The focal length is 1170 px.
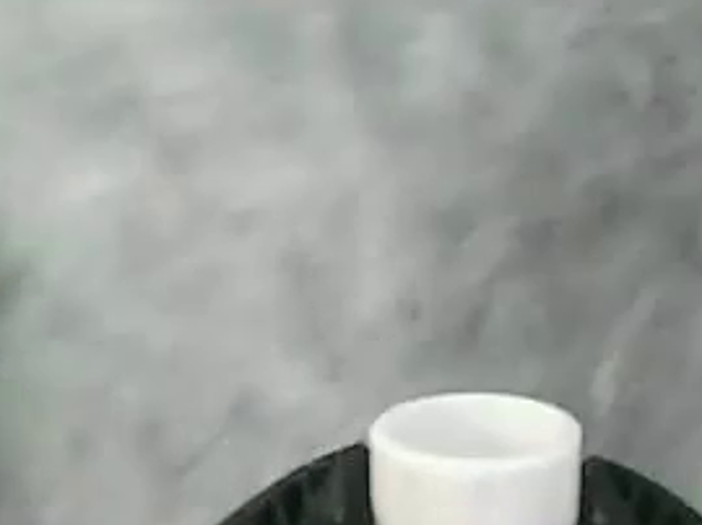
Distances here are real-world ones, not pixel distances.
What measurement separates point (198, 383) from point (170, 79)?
1.41 inches

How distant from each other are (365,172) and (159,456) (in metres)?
0.044

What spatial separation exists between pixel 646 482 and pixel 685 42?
4.8 cm

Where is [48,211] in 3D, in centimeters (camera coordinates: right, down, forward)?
(-3.4, -0.6, 14.2)

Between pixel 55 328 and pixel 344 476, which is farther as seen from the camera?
pixel 55 328

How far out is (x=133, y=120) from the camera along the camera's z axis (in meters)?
0.137

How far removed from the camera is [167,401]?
145mm

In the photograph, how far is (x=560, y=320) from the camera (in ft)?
0.443

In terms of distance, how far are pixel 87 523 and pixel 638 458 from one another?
6.8cm

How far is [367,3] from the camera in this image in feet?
0.426

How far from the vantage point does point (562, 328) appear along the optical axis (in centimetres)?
13.5

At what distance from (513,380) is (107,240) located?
0.162 feet

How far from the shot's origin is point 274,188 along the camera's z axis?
0.136m

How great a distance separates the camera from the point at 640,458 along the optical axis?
0.138 m

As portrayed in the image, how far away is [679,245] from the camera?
13.1cm

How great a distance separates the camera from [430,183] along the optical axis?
0.133m

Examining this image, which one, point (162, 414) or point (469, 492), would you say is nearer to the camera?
point (469, 492)

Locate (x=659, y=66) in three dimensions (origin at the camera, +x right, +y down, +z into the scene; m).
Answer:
(0.034, -0.022, 0.126)

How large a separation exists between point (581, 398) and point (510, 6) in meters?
0.046

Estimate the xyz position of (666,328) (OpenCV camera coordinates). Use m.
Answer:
(0.037, 0.008, 0.133)
